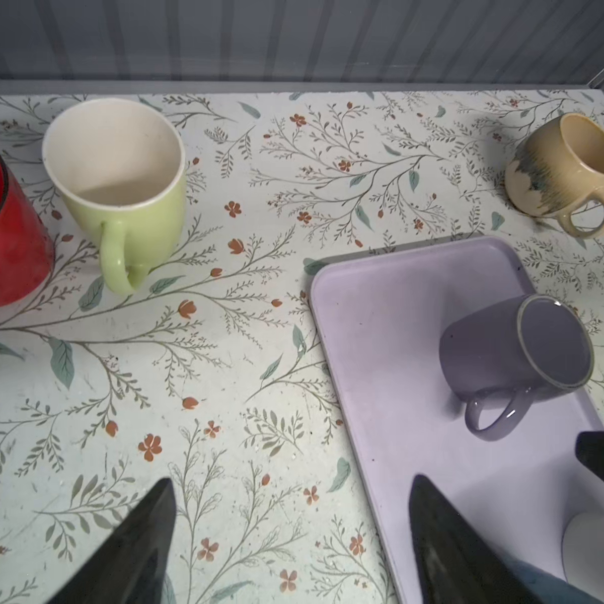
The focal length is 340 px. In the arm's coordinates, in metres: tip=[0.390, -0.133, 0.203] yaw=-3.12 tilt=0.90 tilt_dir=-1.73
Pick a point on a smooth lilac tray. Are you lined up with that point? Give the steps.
Smooth lilac tray: at (387, 303)
Where the gripper would land, going straight down: (236, 476)
Offset right in the picture ≈ 0.142 m
Offset up in the picture ≈ 0.145 m
Picture right, in the arm's axes = (cos(yaw), sin(yaw)) = (cos(-3.12), sin(-3.12)) = (-1.000, -0.022)
Picture up, in the arm's axes = (-sin(yaw), cos(yaw)) = (0.022, -1.000)
Move = offset right × picture right + offset up × picture up = 0.142 × (-1.000, -0.022) + 0.145 × (0.022, -1.000) = (-0.139, -0.148) m
New position = tip + move = (0.390, -0.133) + (-0.139, -0.148) = (0.251, -0.281) m
Distance to move = √((-0.139)² + (-0.148)²) = 0.203 m
Lined up (within 0.02 m)? 0.203 ≥ 0.02, so no
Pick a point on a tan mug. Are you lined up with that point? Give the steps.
Tan mug: at (561, 170)
Where the gripper would land, going straight down: (236, 476)
Offset right in the picture ≈ 0.332 m
Offset up in the picture ≈ 0.278 m
Picture right, in the arm's axes = (cos(yaw), sin(yaw)) = (cos(-3.12), sin(-3.12)) = (-1.000, -0.022)
Picture up, in the arm's axes = (-sin(yaw), cos(yaw)) = (0.022, -1.000)
Move = offset right × picture right + offset up × picture up = 0.332 × (-1.000, -0.022) + 0.278 × (0.022, -1.000) = (-0.326, -0.285) m
New position = tip + move = (0.390, -0.133) + (-0.326, -0.285) = (0.064, -0.418) m
Distance to move = √((-0.326)² + (-0.285)²) = 0.433 m
Lined up (within 0.02 m)? 0.433 ≥ 0.02, so no
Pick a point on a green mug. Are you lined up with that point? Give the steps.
Green mug: at (115, 162)
Where the gripper would land, going straight down: (236, 476)
Offset right in the picture ≈ -0.107 m
Offset up in the picture ≈ 0.202 m
Picture right, in the arm's axes = (cos(yaw), sin(yaw)) = (cos(-3.12), sin(-3.12)) = (-1.000, -0.022)
Picture up, in the arm's axes = (-sin(yaw), cos(yaw)) = (0.022, -1.000)
Move = offset right × picture right + offset up × picture up = -0.107 × (-1.000, -0.022) + 0.202 × (0.022, -1.000) = (0.111, -0.200) m
New position = tip + move = (0.390, -0.133) + (0.111, -0.200) = (0.501, -0.333) m
Distance to move = √(0.111² + (-0.200)²) = 0.229 m
Lined up (within 0.02 m)? 0.229 ≥ 0.02, so no
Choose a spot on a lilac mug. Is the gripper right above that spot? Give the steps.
Lilac mug: at (518, 351)
Where the gripper would land, going straight down: (236, 476)
Offset right in the picture ≈ 0.205 m
Offset up in the picture ≈ 0.080 m
Picture right, in the arm's axes = (cos(yaw), sin(yaw)) = (cos(-3.12), sin(-3.12)) = (-1.000, -0.022)
Picture up, in the arm's axes = (-sin(yaw), cos(yaw)) = (0.022, -1.000)
Move = offset right × picture right + offset up × picture up = 0.205 × (-1.000, -0.022) + 0.080 × (0.022, -1.000) = (-0.203, -0.085) m
New position = tip + move = (0.390, -0.133) + (-0.203, -0.085) = (0.187, -0.218) m
Distance to move = √((-0.203)² + (-0.085)²) = 0.220 m
Lined up (within 0.02 m)? 0.220 ≥ 0.02, so no
